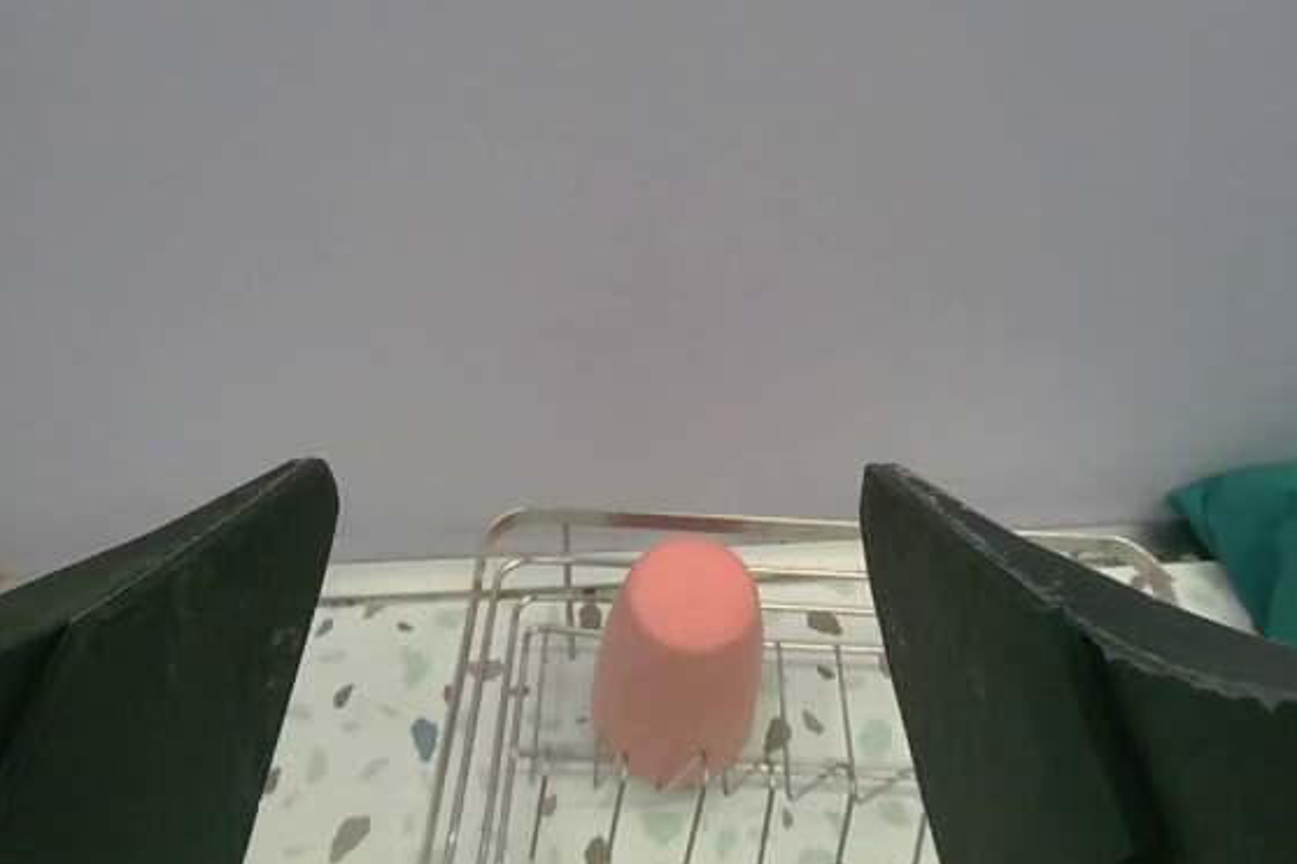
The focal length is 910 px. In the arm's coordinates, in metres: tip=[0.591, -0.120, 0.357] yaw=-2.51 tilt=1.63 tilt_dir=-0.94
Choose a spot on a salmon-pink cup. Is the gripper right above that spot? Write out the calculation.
Salmon-pink cup: at (674, 699)
Where the gripper would land: below the image
Offset right in the image ≈ 0.026 m
Offset up in the image ≈ 0.064 m
Image right, in the arm's axes = (cos(yaw), sin(yaw)) = (cos(-2.51), sin(-2.51)) = (-0.807, -0.590)
Image up, in the arm's axes = (-sin(yaw), cos(yaw)) = (0.590, -0.807)
Move = offset right * image right + offset up * image up = 0.026 * (-0.807, -0.590) + 0.064 * (0.590, -0.807) = (0.017, -0.067) m
Target = tip + move = (0.591, -0.120) + (0.017, -0.067) = (0.608, -0.187) m
Distance to move = sqrt(0.017^2 + (-0.067)^2) = 0.069 m
Lined up (within 0.02 m)? 0.069 >= 0.02, so no
